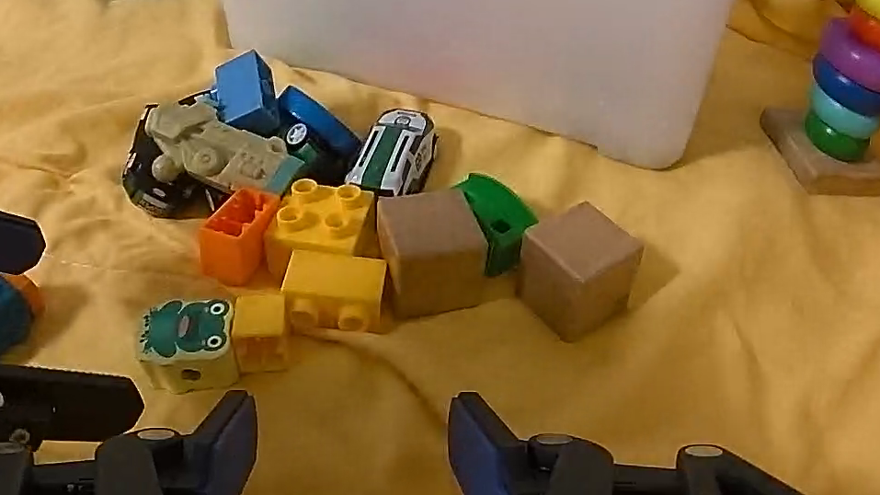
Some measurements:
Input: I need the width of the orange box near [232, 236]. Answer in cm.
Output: The width of the orange box near [232, 236] is 2.2 cm.
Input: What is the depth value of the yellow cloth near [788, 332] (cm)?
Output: The distance between the lens and the yellow cloth near [788, 332] is 20.7 cm.
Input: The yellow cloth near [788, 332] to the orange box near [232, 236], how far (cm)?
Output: The real-world distance between the yellow cloth near [788, 332] and the orange box near [232, 236] is approximately 19.7 cm.
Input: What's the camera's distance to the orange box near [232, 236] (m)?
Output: The camera sees the orange box near [232, 236] at a depth of 0.222 m.
